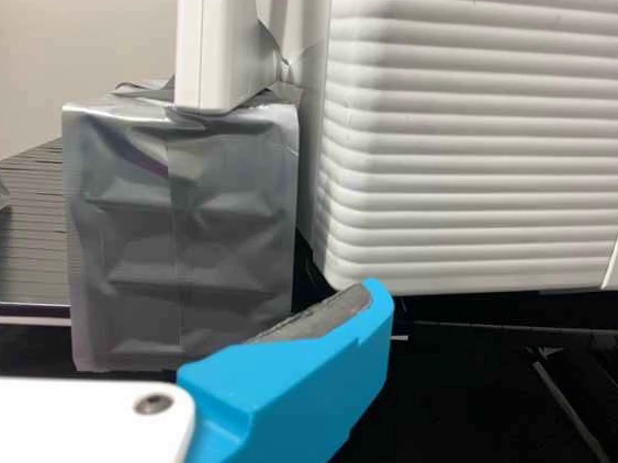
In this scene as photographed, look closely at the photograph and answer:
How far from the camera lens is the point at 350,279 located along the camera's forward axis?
0.20 meters

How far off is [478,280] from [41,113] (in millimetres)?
940

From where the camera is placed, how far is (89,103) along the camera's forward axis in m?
0.19

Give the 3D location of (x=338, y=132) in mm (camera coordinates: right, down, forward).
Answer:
(12, -40, 192)

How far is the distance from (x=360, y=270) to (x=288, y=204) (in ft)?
0.14

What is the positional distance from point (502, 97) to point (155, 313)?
0.17 metres

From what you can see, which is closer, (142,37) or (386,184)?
(386,184)

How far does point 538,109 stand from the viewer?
0.611ft

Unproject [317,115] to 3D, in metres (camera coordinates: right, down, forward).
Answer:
(0.004, -0.053, 0.217)

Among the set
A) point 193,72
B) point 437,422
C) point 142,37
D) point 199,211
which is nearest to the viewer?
point 193,72

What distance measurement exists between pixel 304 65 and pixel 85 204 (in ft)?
0.40

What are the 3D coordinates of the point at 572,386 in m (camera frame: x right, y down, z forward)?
(0.253, 0.149, 0.466)

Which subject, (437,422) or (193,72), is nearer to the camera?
(193,72)

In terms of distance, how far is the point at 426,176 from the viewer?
7.42 inches

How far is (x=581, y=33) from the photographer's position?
0.18 meters

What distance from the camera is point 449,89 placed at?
0.580 ft

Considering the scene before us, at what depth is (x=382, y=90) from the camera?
174mm

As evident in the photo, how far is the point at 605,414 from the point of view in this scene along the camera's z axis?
0.44m

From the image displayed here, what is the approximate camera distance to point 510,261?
8.33 inches

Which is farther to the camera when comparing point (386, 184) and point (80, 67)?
point (80, 67)

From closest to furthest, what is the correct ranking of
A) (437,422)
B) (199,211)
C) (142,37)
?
(199,211) < (437,422) < (142,37)

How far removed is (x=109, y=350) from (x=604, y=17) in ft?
0.80
